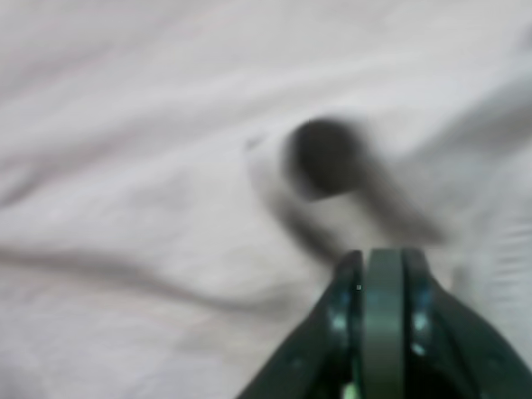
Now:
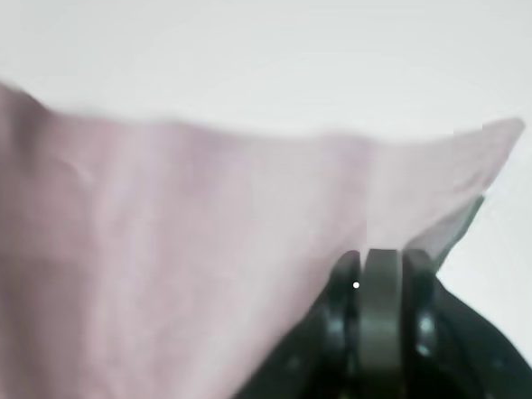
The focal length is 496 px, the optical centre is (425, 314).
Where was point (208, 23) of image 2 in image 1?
out of view
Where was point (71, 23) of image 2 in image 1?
out of view
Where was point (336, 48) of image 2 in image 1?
out of view
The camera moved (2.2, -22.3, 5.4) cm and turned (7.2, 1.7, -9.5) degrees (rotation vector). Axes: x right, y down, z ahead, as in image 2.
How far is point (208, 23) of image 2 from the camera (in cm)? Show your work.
Match in image 1: out of view, so can't triangulate
Depth by eye ≈ 17.7 cm
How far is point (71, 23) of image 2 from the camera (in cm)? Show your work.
Match in image 1: out of view, so can't triangulate
Depth by eye ≈ 17.5 cm
